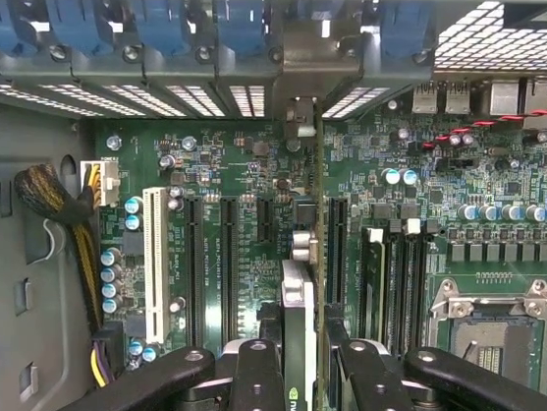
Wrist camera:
The green motherboard at x=514, y=184 appears at a camera distance of 224 millimeters.
Measured from the camera, pixel x=415, y=274 is 226 millimeters away.
Relative to the camera, pixel x=463, y=225 sits at a depth of 226 millimeters.
Measured from the camera, pixel x=254, y=149 is 218 millimeters away.
The camera is separated from pixel x=7, y=20 by 93 millimeters.
Of pixel x=467, y=171 and pixel x=262, y=105, the one nearer the lens is pixel x=262, y=105.
